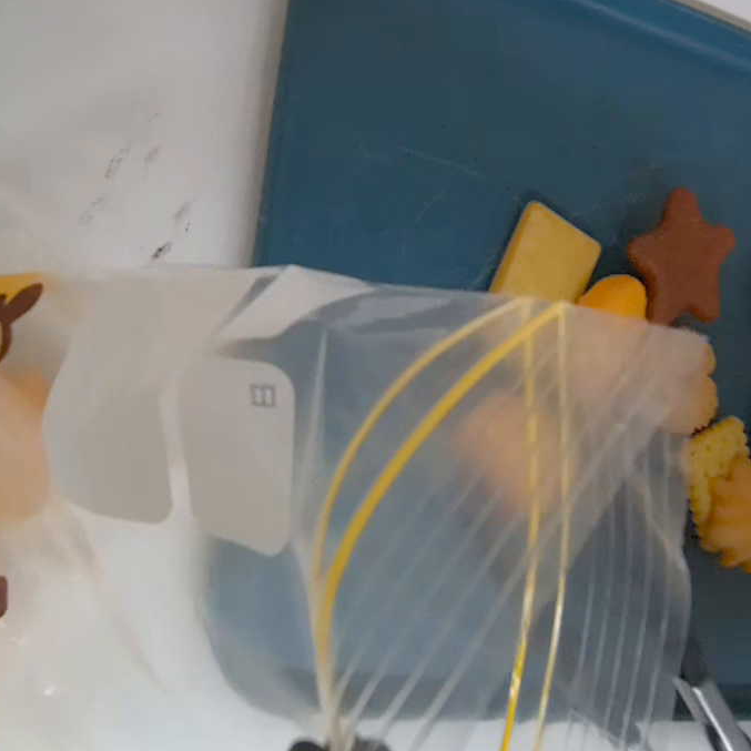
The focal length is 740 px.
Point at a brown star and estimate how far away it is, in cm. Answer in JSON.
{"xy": [680, 253], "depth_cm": 28.7}
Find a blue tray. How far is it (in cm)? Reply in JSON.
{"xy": [488, 77], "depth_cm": 28.0}
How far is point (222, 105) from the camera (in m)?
0.250
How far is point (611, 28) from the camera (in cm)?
30.0
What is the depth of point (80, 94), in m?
0.235
